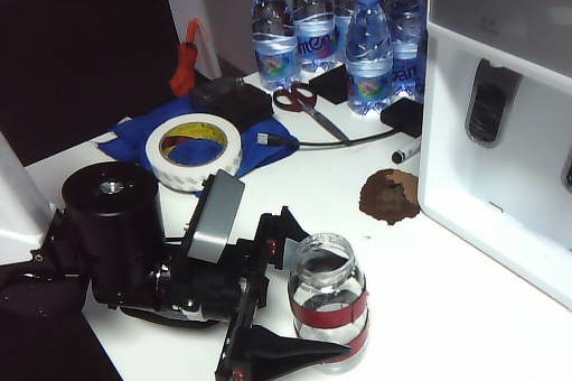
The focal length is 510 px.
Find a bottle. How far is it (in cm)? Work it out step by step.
Location: (367, 35)
Endpoints: (346, 55), (392, 55)
Size in pixels = 392 − 346 = 46 px
True size ≈ 6.4 cm
Distance from the camera = focal length × true size ÷ size in pixels = 510 × 6.4 ÷ 46 = 71.0 cm
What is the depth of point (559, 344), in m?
0.47
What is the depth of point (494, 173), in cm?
54.2
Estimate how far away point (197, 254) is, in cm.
34.6
